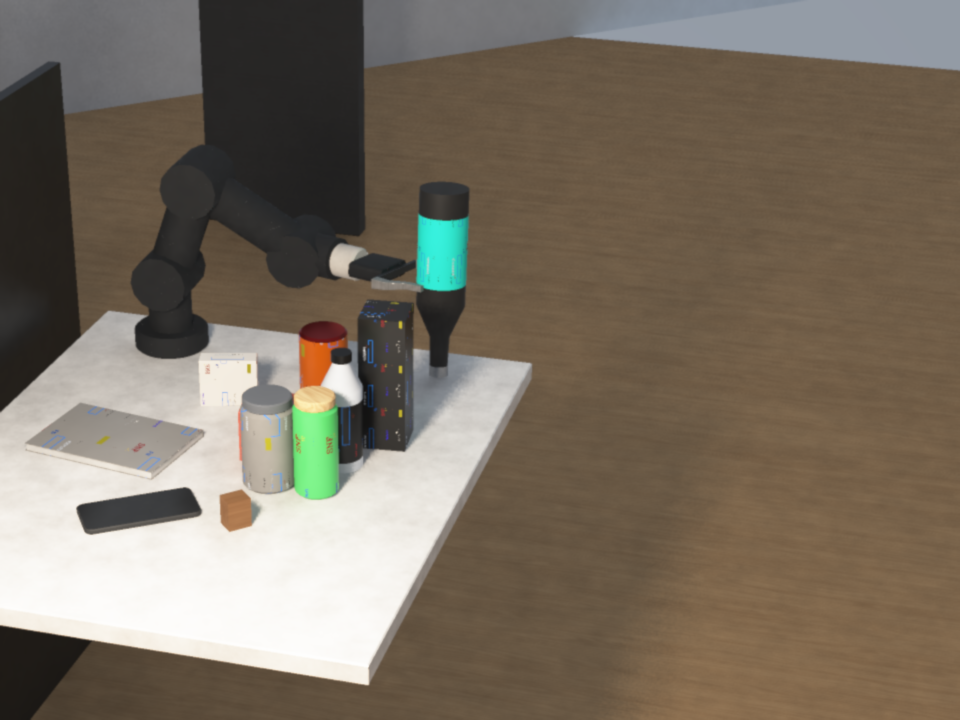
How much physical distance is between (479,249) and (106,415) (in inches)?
96.44

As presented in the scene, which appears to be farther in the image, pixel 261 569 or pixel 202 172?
pixel 202 172

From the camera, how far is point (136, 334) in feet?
10.325

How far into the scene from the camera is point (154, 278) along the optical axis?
308.5 cm

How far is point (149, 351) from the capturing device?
3134 millimetres

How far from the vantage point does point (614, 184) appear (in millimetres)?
5757

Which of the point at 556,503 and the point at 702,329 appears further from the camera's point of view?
the point at 702,329

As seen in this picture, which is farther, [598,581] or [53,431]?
[598,581]

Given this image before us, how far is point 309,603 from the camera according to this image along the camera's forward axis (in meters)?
2.493

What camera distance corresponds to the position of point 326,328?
298.7 cm

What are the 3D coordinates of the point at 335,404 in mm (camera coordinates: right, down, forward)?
(-198, 61, 2703)

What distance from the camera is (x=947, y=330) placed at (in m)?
4.859

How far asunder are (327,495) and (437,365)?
0.404 meters

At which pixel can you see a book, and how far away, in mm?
(115, 440), 2857 mm

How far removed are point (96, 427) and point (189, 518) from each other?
294mm

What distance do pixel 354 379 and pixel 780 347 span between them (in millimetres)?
2185

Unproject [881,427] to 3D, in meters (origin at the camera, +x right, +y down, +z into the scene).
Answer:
(0.892, 0.150, 4.378)

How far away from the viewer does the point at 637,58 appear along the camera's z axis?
691.5cm
